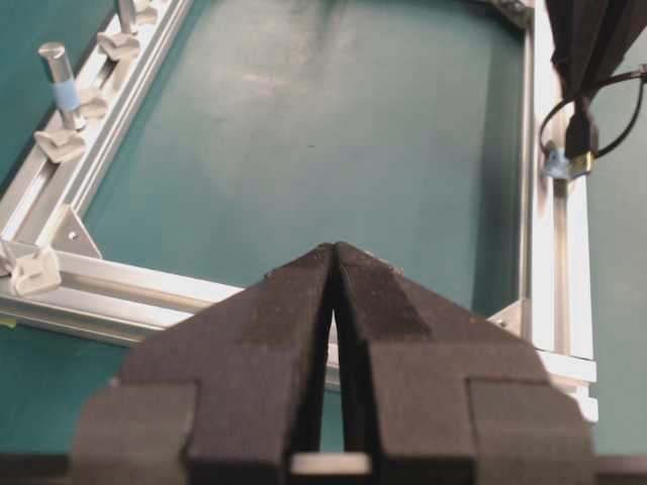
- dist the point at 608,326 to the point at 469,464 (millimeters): 311
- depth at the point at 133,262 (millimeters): 340
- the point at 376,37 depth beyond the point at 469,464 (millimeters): 396
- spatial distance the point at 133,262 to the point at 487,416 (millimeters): 296
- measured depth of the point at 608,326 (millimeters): 340
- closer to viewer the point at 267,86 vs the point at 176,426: point at 176,426
